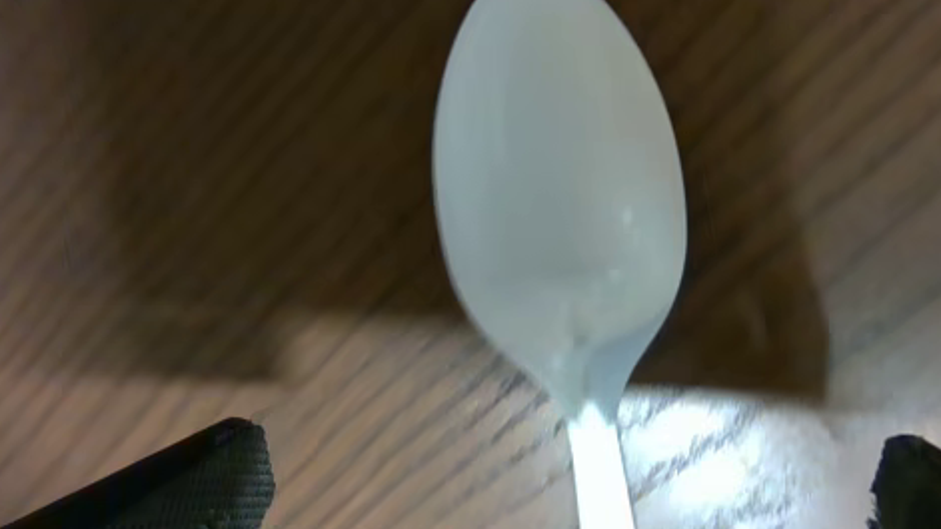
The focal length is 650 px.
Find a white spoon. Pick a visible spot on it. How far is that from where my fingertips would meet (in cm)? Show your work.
Where the fingertips would meet: at (566, 480), depth ≈ 9.5 cm
White spoon: at (558, 158), depth ≈ 9.8 cm
Forward = object depth − fingertip depth = 9.8 − 9.5 = 0.3 cm
Right of the fingertips ≈ -0.1 cm
Down from the fingertips ≈ -4.8 cm
Straight-line distance = √(forward² + right² + down²) = √(0.3² + (-0.1)² + (-4.8)²) = 4.8 cm
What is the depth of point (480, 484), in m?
0.116
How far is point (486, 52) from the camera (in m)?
0.095
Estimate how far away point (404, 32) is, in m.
0.095
